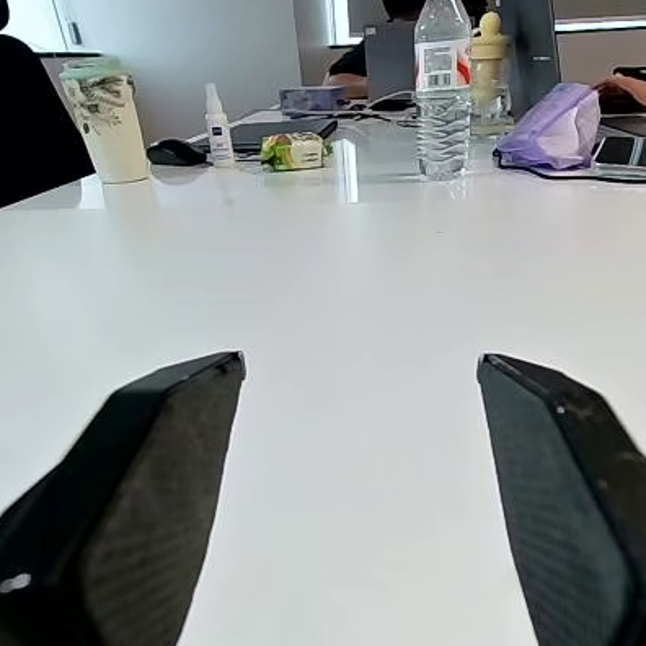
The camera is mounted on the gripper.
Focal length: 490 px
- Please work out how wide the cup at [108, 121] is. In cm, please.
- around 7.5 centimeters
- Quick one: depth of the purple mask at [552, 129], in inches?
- around 24.7 inches
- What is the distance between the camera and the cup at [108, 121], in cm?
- around 64.8 centimeters
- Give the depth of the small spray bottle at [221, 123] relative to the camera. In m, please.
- around 0.742 meters
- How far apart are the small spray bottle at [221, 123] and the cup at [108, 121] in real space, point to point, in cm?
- around 15.6 centimeters
